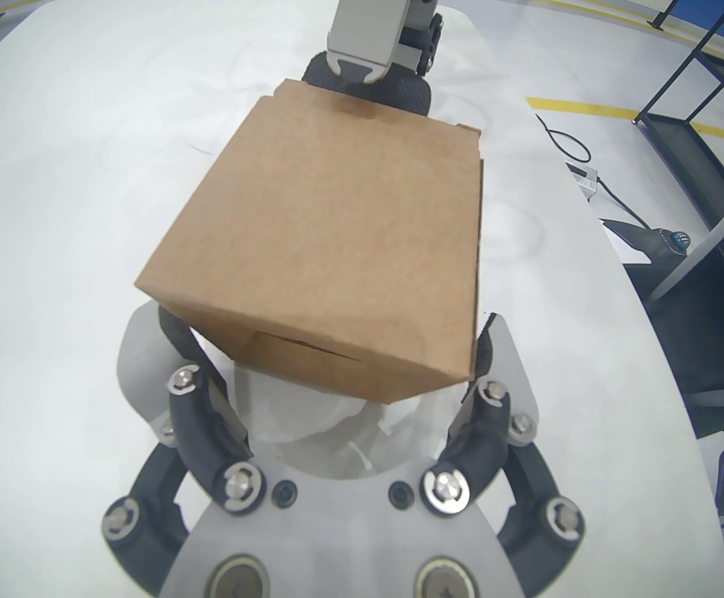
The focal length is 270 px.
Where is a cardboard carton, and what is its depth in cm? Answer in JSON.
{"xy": [323, 252], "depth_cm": 8.0}
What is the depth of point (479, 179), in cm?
9.6
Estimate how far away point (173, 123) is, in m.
0.19
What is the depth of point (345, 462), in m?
0.12
